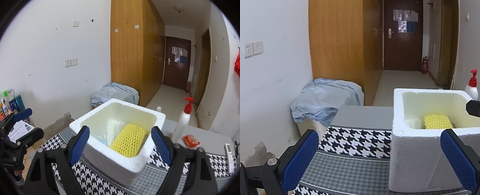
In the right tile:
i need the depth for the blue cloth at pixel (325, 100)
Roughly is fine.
1.2 m

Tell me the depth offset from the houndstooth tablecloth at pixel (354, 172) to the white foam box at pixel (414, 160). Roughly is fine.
-0.1 m

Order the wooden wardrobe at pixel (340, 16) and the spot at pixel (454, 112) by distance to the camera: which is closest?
The spot at pixel (454, 112)

